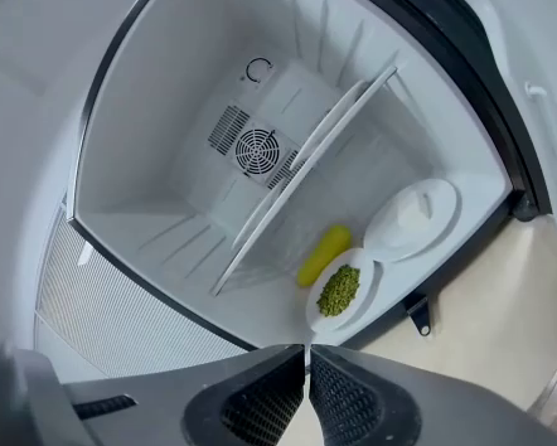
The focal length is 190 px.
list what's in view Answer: open fridge, shelf, vent, two white plates, green food, white item, yellow item, gripper fingers
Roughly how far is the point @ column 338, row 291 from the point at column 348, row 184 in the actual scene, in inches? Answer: 8.0 in
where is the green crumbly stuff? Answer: It's on a white plate inside the fridge, next to the long yellow item.
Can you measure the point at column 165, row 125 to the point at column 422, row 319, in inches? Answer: 18.2 in
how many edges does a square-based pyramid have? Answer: 8
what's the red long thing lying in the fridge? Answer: it's yellow, not red; looks like corn or similar
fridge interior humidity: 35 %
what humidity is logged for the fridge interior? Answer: 35 %
